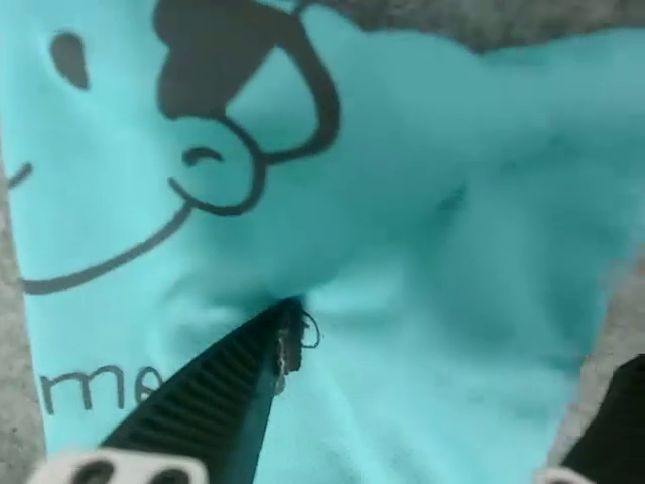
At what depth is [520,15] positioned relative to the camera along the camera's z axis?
99 mm

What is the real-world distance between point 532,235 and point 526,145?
2.3cm

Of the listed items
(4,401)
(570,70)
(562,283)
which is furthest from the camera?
(4,401)

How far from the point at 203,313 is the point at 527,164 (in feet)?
0.301

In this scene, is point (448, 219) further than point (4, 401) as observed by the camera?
No

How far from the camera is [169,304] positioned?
12.6 centimetres

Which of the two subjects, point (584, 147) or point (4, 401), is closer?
point (584, 147)

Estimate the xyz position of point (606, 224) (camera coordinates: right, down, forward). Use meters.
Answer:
(0.066, -0.004, 0.111)

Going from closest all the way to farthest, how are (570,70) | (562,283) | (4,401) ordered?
1. (570,70)
2. (562,283)
3. (4,401)

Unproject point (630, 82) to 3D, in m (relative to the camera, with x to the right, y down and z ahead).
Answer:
(0.065, -0.035, 0.098)

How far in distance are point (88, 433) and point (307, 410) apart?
70 mm

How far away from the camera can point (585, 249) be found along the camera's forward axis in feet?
0.373

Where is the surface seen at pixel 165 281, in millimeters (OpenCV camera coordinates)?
(-45, 11, 124)

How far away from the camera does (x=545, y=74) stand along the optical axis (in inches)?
3.84

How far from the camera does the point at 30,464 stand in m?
0.161

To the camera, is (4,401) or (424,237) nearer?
(424,237)

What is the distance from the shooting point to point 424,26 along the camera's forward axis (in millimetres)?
99

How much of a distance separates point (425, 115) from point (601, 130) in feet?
0.128

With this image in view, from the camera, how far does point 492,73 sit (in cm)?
9.8

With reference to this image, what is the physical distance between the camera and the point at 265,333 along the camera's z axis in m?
0.114

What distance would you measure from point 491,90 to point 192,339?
100mm

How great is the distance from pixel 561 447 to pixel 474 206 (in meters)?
0.085

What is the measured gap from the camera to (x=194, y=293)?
125mm
